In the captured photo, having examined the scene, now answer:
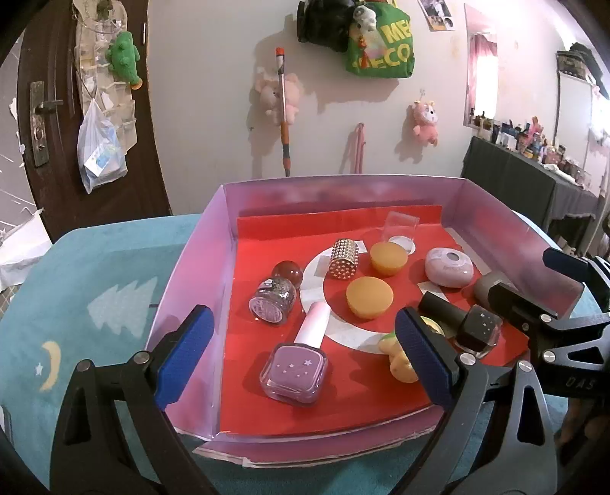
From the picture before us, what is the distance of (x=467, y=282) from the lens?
177 mm

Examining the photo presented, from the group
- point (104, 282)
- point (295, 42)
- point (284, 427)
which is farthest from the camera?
point (295, 42)

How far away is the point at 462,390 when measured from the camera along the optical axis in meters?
0.05

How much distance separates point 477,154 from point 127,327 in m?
1.62

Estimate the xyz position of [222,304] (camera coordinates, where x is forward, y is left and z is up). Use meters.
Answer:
(0.183, 0.067, -0.051)

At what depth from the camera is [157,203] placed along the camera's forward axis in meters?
1.06

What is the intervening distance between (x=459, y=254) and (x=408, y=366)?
0.14 m

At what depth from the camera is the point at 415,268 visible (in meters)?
0.22

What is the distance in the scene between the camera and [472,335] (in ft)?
0.42

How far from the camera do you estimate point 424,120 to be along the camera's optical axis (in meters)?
0.95

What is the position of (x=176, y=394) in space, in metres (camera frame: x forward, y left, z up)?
(0.064, 0.047, -0.056)

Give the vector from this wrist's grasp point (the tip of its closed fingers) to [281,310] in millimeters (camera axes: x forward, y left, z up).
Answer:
(31, 15, -13)

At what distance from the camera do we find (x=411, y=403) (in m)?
0.11

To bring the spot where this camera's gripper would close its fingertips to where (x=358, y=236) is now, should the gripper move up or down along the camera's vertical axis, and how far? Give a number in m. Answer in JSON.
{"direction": "up", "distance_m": 0.042}

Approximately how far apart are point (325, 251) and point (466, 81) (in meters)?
1.48

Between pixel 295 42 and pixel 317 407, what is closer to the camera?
pixel 317 407

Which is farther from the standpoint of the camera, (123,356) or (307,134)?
(307,134)

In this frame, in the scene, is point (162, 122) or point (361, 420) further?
point (162, 122)

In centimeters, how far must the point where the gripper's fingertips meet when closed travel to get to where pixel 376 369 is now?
7.1

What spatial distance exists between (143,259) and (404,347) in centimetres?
28.0

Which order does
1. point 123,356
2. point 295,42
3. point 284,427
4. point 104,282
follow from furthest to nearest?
point 295,42
point 104,282
point 123,356
point 284,427

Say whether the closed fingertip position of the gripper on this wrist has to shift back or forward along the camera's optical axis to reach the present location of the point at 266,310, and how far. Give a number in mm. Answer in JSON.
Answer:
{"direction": "forward", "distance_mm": 33}

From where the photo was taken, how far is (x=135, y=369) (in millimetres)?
57

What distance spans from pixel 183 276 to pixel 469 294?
24.0 centimetres

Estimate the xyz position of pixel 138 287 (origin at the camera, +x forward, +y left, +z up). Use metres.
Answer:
(0.199, 0.171, -0.047)

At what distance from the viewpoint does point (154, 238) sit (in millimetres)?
270

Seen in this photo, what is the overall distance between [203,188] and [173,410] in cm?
126.5
